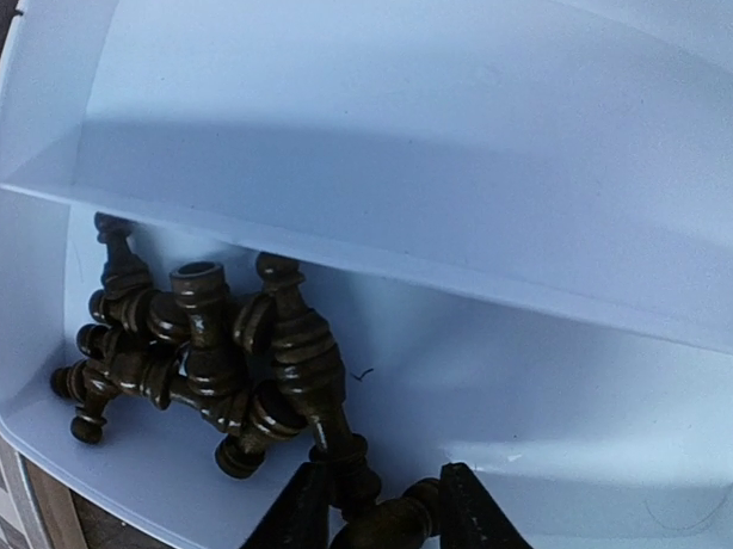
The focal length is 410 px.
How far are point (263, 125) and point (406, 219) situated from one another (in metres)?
0.046

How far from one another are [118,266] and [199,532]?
0.078 m

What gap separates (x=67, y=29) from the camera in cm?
8.8

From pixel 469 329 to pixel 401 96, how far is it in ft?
0.202

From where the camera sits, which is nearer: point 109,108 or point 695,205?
point 695,205

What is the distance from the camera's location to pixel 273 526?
65mm

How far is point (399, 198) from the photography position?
98mm

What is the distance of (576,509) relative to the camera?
0.103 metres

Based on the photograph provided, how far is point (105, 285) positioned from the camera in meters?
0.102

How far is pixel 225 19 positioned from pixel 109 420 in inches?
5.37

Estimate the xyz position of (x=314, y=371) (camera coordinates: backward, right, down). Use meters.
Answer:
(-0.094, -0.012, 0.023)

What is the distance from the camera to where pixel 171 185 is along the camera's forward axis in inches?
4.22

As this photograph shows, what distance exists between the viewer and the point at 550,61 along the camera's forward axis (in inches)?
3.42

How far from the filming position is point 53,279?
0.375 ft

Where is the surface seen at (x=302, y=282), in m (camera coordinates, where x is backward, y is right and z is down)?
(-0.098, -0.016, 0.002)

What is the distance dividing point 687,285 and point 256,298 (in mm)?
116

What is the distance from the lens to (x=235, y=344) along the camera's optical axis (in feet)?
0.318

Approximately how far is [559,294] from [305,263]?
0.066 metres

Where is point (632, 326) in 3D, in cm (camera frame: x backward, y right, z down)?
(-9.3, 7.2, 1.4)

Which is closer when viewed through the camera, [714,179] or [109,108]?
[714,179]
